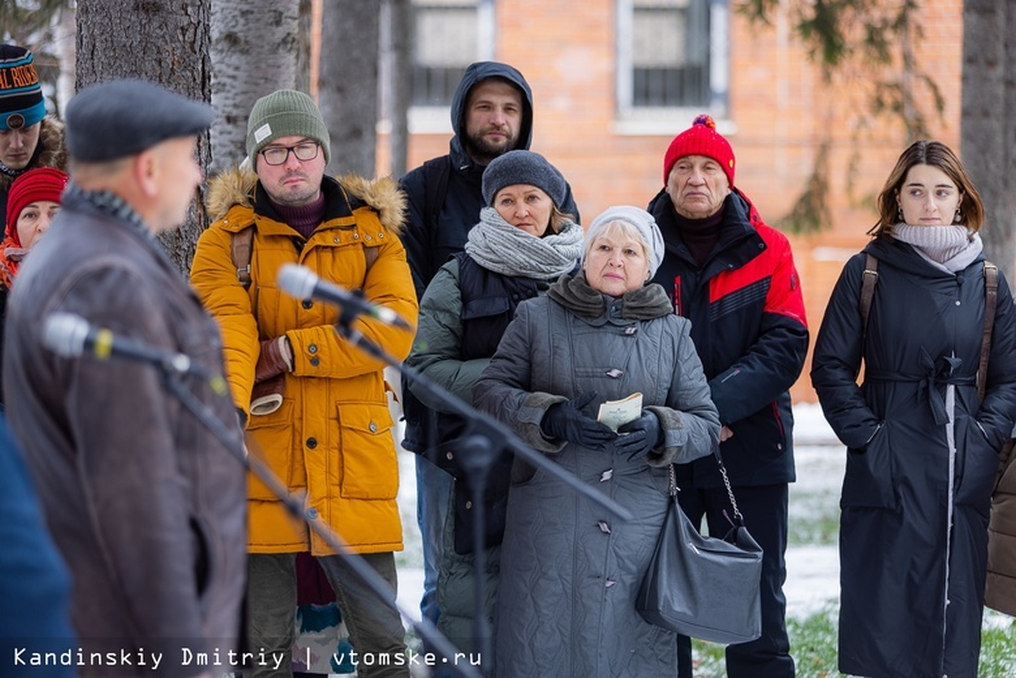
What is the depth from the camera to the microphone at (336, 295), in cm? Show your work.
Edges: (282, 266), (408, 329)
Actual span across the view ≈ 28.6 cm
Span in pixels = √((408 - 282)² + (329 - 266)²) = 141 px
Focal length ≈ 2690 px
Distance = focal length · actual span / span in pixels = 2690 · 28.6 / 141 = 545.6 cm
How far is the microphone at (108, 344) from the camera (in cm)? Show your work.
Edges: (44, 321), (213, 377)
Actual span across the view ≈ 30.7 cm
Span in pixels = √((213 - 44)² + (377 - 321)²) = 178 px
Distance = focal length · actual span / span in pixels = 2690 · 30.7 / 178 = 463.9 cm
